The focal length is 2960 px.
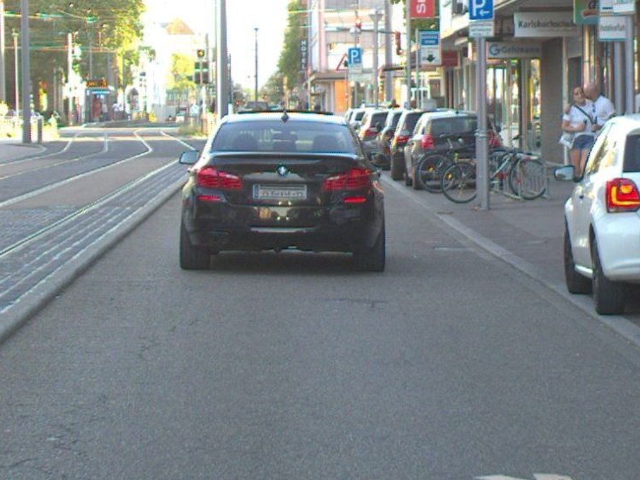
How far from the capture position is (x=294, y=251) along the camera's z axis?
2716 cm

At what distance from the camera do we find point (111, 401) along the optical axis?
613 inches

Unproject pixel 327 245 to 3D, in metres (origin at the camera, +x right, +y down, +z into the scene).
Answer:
(0.06, 0.04, 25.97)

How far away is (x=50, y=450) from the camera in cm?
1311

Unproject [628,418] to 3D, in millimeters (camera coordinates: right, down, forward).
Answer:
(1544, 885, 14875)

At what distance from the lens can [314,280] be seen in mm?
26039

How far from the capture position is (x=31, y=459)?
12.7 meters

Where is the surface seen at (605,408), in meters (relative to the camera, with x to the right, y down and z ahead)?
(1.47, 0.86, 15.29)

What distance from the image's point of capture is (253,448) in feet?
43.7

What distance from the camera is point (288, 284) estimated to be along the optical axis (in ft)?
83.0

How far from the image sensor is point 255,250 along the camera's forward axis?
26.8 m

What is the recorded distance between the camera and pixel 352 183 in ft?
85.4
